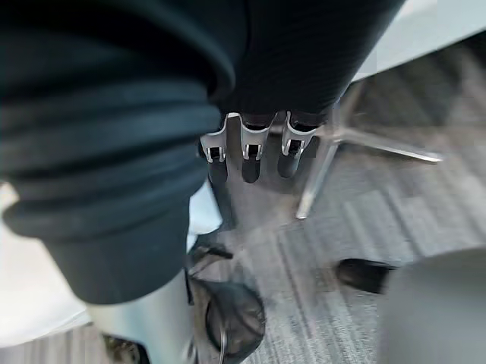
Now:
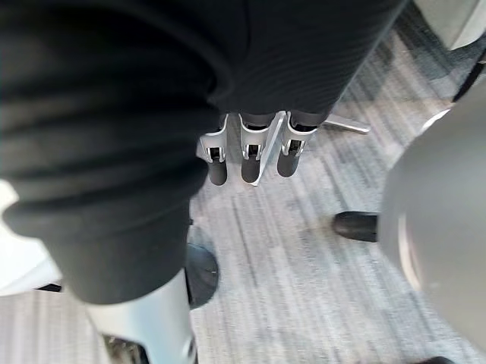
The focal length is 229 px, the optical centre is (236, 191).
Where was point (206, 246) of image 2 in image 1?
[248, 284]
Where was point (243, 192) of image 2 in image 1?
[288, 225]
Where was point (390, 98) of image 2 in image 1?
[463, 123]
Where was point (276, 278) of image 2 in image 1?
[333, 329]
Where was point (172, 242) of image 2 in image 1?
on the gripper
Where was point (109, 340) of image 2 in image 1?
on the gripper
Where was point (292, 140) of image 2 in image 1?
on the gripper
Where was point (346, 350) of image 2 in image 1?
out of view
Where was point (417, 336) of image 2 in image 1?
out of view
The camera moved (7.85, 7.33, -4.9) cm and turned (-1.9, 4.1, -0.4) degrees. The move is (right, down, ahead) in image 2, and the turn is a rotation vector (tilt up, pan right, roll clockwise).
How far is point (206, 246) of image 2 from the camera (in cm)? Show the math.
Same point in image 1: (248, 284)
Lens distortion: small
With the camera's turn undone = (248, 284) rotated by (1.9, -4.1, 0.4) degrees = (231, 275)
Shift in y = 275 - 246 = 29 px
Pixels from centre = 275 - 191 = 84 px
Depth = (focal length × move down - pixels from centre × move ahead) / shift = (229 × 7.33 - 84 × (-4.9)) / 29 = (1678.57 - (-411.6)) / 29 = 2090.17 / 29 = 72.1 cm
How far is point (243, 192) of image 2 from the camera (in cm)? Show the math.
Same point in image 1: (288, 225)
Lens distortion: small
With the camera's turn undone = (288, 225) rotated by (1.9, -4.1, 0.4) degrees = (271, 217)
Shift in x = 271 - 243 = 28 px
Pixels from centre = 271 - 236 = 35 px
Depth = (focal length × move right - pixels from centre × move ahead) / shift = (229 × 7.85 - 35 × (-4.9)) / 28 = (1797.65 - (-171.5)) / 28 = 1969.15 / 28 = 70.3 cm
